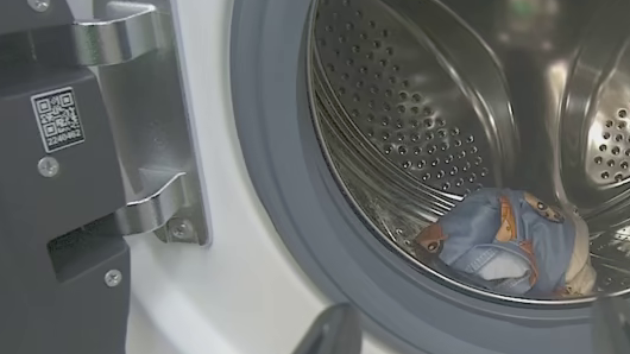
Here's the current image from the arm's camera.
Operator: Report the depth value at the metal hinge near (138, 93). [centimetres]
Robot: 28.9 centimetres
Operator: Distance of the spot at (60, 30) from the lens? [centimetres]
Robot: 24.0 centimetres
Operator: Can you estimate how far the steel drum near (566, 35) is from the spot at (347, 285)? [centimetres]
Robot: 35.7 centimetres
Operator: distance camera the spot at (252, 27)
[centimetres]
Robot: 27.3 centimetres
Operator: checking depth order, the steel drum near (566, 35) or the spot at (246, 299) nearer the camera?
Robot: the spot at (246, 299)
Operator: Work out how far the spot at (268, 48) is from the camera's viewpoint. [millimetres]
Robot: 275 millimetres
